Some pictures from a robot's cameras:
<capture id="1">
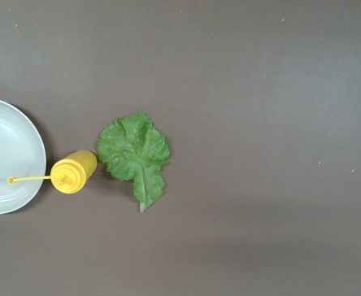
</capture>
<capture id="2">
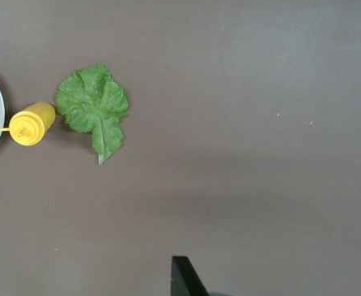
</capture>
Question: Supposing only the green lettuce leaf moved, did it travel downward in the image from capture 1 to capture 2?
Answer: no

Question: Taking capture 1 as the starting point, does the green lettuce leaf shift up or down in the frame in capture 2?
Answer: up

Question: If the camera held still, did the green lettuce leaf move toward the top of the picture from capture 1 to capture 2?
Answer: yes

